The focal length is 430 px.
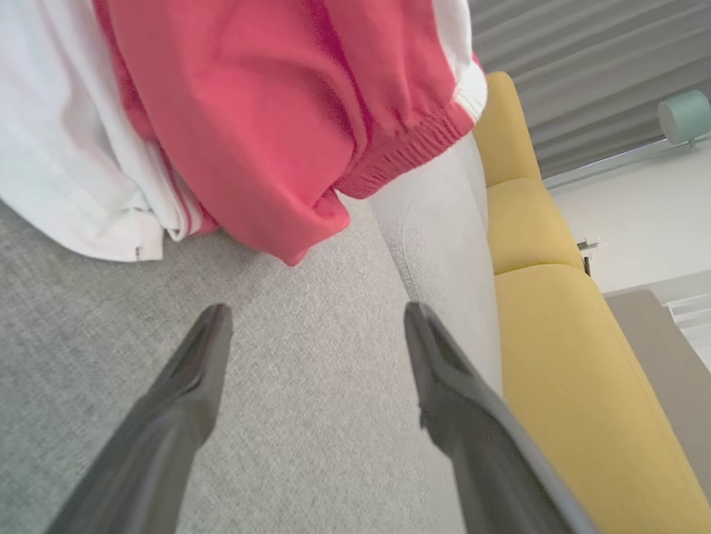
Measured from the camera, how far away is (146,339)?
0.457ft

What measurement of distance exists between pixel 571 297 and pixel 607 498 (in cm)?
75.4

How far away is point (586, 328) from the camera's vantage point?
4.135 feet

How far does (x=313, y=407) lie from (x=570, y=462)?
860 millimetres

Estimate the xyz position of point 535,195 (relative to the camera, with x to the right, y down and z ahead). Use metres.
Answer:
(0.944, -0.372, 2.376)

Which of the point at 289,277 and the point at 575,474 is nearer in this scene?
the point at 289,277

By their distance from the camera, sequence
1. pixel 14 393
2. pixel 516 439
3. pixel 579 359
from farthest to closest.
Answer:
pixel 579 359 → pixel 14 393 → pixel 516 439

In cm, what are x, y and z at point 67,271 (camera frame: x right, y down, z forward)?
(-8.6, 0.1, 12.2)

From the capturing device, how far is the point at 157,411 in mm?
67

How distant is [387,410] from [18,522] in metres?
0.224

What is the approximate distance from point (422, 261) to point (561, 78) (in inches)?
127.10

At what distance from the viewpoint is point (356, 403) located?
25.5 centimetres

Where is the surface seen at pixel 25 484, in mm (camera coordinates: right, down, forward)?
(-84, 55, 98)

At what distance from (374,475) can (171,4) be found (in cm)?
24.2

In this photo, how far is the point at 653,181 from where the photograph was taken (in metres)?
2.727

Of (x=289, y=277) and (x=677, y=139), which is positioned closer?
(x=289, y=277)

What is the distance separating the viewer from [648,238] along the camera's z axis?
216.7 cm

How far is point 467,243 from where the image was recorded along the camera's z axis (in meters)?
1.028

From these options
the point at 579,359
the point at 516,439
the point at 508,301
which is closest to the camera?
the point at 516,439

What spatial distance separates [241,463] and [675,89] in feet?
13.025

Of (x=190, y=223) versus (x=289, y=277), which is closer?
(x=190, y=223)

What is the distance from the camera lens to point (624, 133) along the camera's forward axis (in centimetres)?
333.4

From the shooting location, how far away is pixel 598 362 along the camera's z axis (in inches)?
44.00
